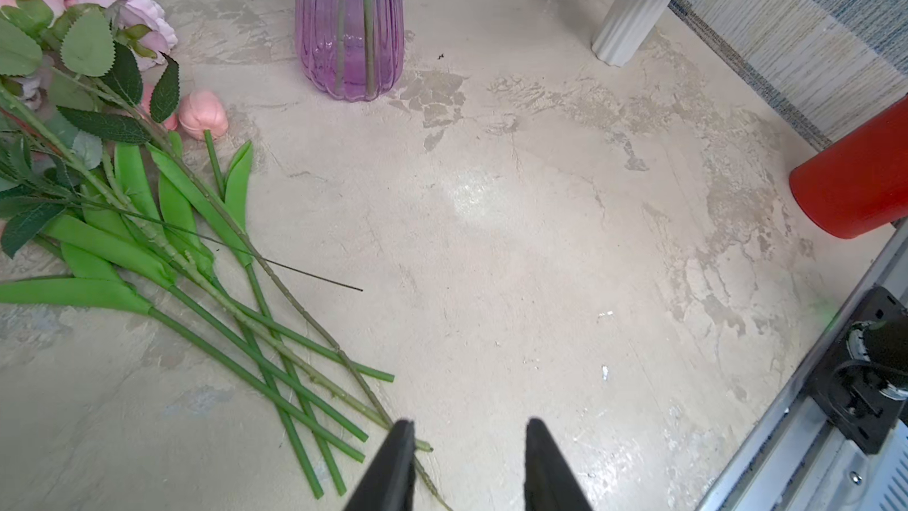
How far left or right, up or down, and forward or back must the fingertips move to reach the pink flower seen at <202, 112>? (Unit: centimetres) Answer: Left by 22.5 centimetres, then up by 2.2 centimetres, then forward by 26.0 centimetres
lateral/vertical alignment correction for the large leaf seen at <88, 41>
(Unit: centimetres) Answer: Left by 27.7 centimetres, then up by 7.4 centimetres
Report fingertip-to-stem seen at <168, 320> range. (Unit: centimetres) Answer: ~26.5 centimetres
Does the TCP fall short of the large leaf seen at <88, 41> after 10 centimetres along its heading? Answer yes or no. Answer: Yes
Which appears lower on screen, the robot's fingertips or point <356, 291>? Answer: The robot's fingertips
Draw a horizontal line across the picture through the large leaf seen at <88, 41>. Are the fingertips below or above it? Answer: Below
